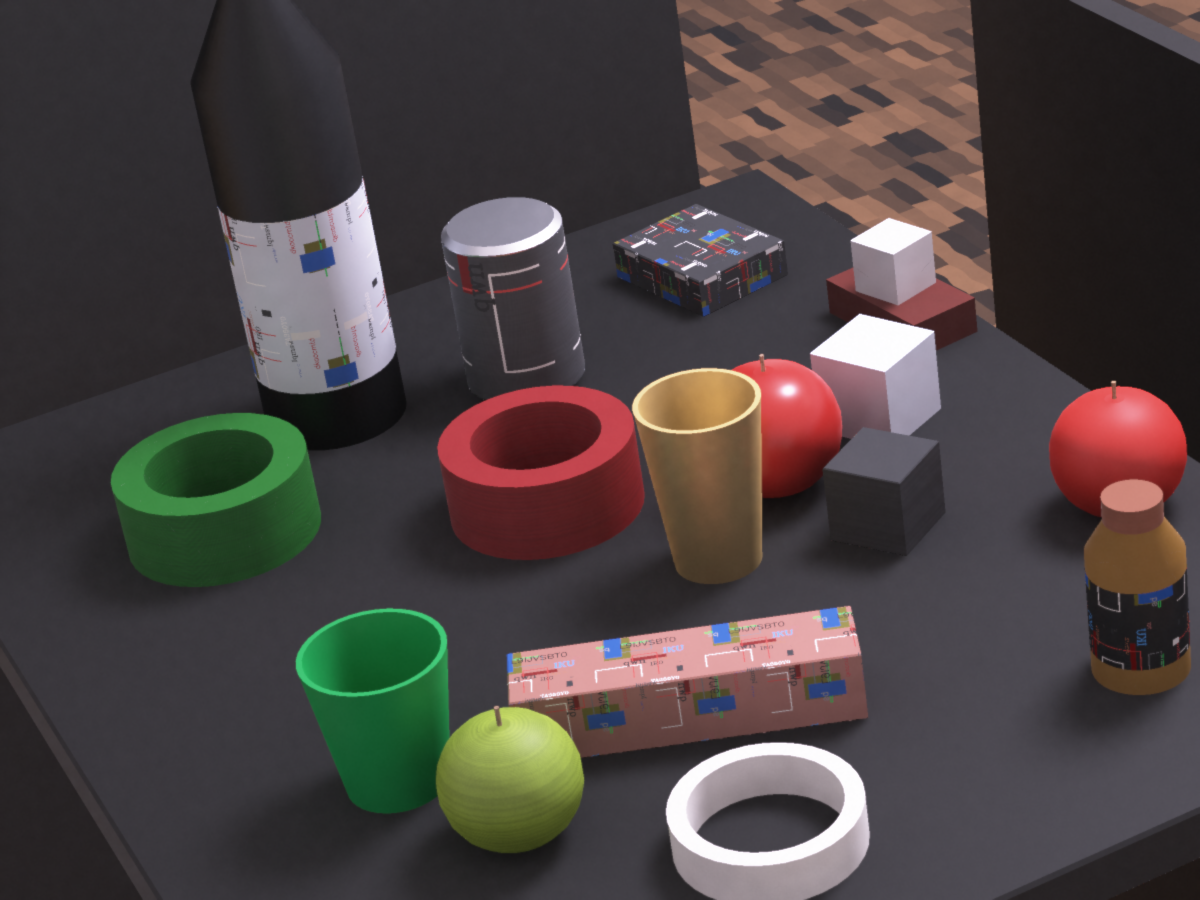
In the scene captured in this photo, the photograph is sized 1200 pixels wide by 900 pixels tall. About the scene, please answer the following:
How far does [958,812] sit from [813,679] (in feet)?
0.351

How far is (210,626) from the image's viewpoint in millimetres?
1661

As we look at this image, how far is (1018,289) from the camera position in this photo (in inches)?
86.37

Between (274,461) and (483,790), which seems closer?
(483,790)

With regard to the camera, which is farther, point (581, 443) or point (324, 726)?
point (581, 443)

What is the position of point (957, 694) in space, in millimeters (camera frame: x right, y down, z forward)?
(181, 124, 1509)

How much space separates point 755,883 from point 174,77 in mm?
836

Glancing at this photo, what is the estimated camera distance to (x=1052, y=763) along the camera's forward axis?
144.9 centimetres

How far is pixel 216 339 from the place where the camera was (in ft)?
6.829

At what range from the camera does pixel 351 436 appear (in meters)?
1.813

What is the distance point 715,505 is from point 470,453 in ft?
0.549

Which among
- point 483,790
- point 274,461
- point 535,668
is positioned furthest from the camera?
point 274,461

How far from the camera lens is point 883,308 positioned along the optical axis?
71.81 inches

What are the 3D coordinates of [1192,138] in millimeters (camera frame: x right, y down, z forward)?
(380, -200, 1913)

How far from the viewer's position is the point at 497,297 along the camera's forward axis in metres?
1.788

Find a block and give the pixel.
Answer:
(880,375)

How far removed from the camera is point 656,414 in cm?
162.3

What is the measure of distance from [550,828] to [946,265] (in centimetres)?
257.7
